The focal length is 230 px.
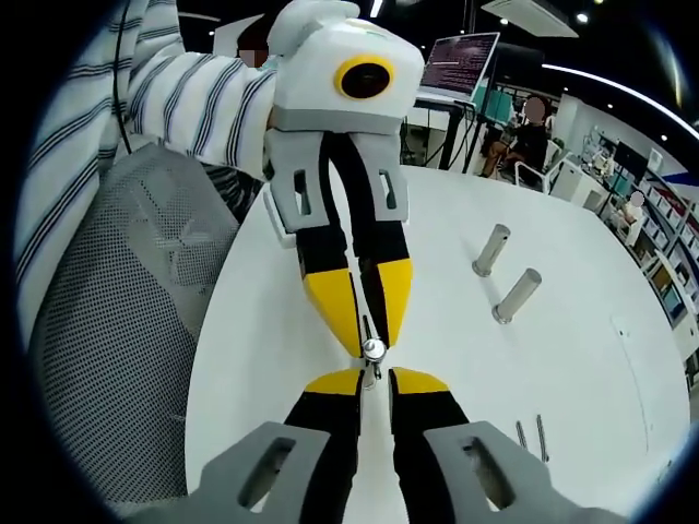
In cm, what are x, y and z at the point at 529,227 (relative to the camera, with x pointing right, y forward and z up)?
(31.9, 36.0, 7.6)

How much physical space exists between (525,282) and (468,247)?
0.125 metres

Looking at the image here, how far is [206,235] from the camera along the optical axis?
0.232 m

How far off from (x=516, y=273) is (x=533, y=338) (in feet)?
0.332

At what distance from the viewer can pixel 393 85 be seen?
3.40 inches

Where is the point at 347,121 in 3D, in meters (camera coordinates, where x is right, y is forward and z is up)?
(-0.009, 0.109, 0.080)

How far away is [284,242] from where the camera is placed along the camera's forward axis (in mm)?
106

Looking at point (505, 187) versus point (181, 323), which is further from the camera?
point (505, 187)

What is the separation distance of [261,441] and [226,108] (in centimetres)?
20.9

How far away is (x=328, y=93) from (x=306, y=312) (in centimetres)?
17.1

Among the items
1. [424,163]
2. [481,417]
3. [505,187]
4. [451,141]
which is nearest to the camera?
[481,417]

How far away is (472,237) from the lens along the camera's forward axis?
1.008ft

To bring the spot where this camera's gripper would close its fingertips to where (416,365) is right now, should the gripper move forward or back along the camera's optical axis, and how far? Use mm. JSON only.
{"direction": "forward", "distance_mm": 48}

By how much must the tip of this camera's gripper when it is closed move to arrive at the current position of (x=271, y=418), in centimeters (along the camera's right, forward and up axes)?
(-7.0, 0.5, -4.7)

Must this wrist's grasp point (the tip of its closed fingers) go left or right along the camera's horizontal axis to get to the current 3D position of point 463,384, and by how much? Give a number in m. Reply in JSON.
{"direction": "right", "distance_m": 0.078}

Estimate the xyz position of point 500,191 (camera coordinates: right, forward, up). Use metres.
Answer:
(0.326, 0.462, 0.180)

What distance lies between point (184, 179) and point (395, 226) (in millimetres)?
254

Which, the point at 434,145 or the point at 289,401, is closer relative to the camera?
the point at 289,401

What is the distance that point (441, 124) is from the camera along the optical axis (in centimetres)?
153.4

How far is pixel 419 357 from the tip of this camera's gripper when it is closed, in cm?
6.9

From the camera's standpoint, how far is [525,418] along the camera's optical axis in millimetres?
133

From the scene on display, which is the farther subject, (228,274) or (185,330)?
(228,274)

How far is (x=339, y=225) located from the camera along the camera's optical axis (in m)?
0.114

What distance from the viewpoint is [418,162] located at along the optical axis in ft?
7.100

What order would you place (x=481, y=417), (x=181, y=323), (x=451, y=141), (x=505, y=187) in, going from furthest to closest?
(x=451, y=141), (x=505, y=187), (x=181, y=323), (x=481, y=417)

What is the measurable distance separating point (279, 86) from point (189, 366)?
246 mm

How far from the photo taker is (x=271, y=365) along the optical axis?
0.529ft
